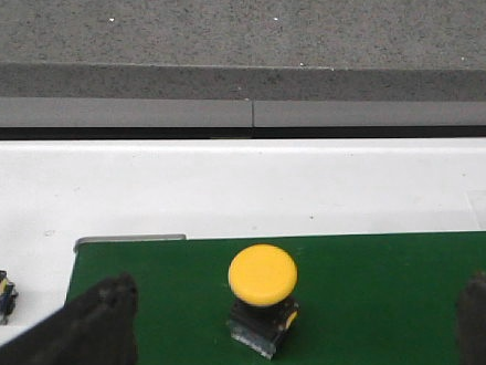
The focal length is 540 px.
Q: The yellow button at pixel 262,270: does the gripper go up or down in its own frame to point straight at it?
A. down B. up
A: A. down
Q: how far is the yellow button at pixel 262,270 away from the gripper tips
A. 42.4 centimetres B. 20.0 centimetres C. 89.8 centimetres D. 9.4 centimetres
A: B. 20.0 centimetres
